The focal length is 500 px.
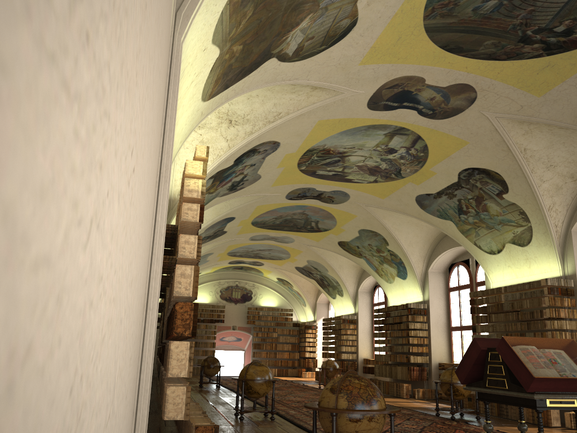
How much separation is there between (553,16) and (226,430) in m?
10.2

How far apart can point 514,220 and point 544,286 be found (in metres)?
2.19

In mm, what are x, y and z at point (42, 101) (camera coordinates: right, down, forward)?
(-193, -98, 392)

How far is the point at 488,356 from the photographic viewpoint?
771cm

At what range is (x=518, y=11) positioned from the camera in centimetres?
866

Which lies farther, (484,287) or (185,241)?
(484,287)

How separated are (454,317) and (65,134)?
2198 cm

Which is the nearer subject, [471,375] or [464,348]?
[471,375]

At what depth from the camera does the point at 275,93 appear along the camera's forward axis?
1060cm

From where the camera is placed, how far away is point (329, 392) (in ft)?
21.3

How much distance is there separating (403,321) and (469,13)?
14961 mm

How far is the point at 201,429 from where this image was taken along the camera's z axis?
693 centimetres

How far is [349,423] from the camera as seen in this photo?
6206 millimetres

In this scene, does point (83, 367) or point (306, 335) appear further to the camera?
point (306, 335)

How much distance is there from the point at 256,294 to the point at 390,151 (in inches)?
965

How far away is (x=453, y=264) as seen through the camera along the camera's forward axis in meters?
21.3

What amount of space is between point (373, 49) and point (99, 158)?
944 cm

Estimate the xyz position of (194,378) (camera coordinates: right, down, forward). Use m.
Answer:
(-5.73, 9.24, 30.49)

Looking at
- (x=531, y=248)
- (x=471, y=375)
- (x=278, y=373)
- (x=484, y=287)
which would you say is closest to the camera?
(x=471, y=375)

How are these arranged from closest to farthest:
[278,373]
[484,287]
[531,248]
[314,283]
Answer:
[531,248]
[484,287]
[314,283]
[278,373]

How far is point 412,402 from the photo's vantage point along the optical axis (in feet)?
60.4

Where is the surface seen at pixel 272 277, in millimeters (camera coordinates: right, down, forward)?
(-1192, 3753, 37072)

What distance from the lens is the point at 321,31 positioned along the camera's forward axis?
8.06m
